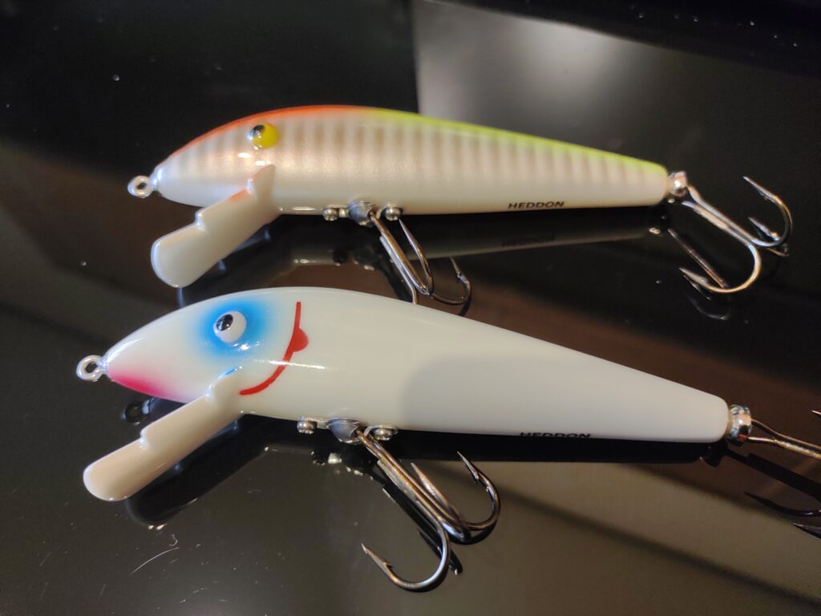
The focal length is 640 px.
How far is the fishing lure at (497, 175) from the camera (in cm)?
14.7
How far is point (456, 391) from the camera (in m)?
0.108
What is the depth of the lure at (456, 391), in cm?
11.9
